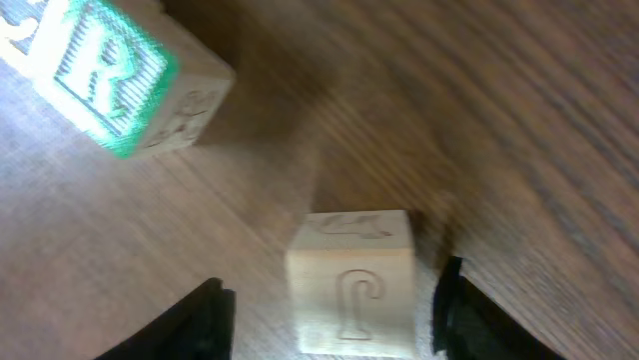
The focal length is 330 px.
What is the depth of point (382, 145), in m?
0.098
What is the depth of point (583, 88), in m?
0.085
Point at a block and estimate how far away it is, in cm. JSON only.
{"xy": [349, 254], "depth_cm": 7.7}
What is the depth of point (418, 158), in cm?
9.7
